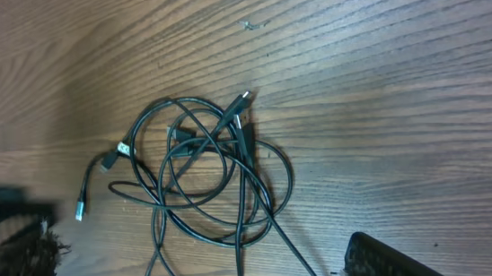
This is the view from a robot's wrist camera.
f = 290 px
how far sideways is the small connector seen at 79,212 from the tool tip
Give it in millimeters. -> left: 167
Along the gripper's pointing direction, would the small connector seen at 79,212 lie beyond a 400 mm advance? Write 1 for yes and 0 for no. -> 0
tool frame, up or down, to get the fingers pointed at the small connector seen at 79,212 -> down
